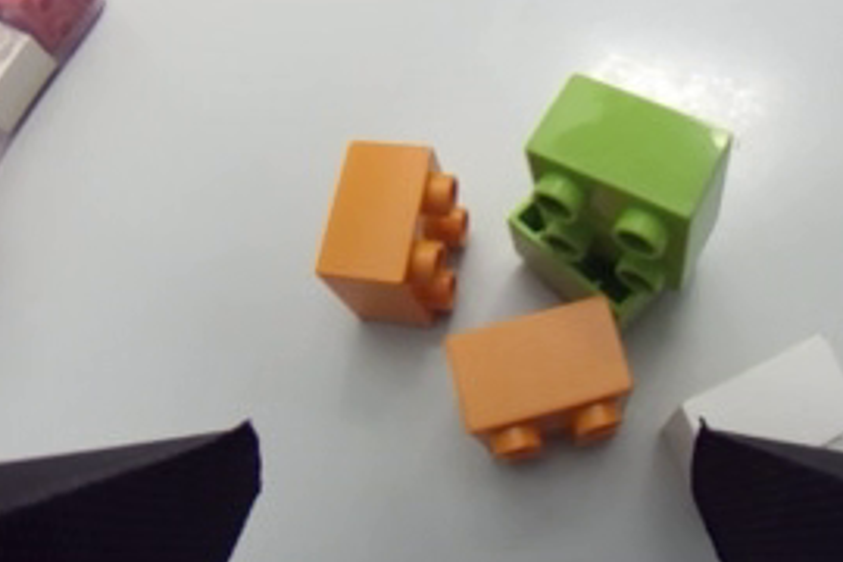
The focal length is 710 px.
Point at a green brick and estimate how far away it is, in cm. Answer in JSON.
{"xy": [632, 157], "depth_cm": 11.5}
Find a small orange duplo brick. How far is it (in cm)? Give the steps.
Position in the image: (541, 363)
Edges: (459, 405), (622, 361)
Size in the image = √((622 − 459)² + (405 − 361)²) = 169 px
Actual size ≈ 3.1 cm
Distance = focal length × actual size ÷ size in the image = 710 × 3.1 ÷ 169 = 13.0 cm
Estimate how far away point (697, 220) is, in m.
0.117
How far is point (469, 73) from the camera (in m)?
0.192
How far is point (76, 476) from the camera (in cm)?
6.4
